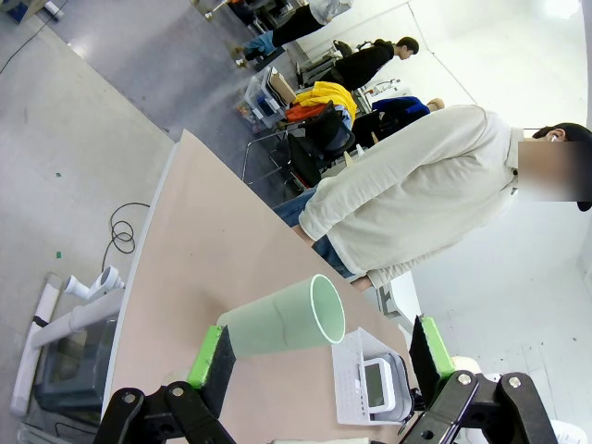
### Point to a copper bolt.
Not in view.

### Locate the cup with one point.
277,322

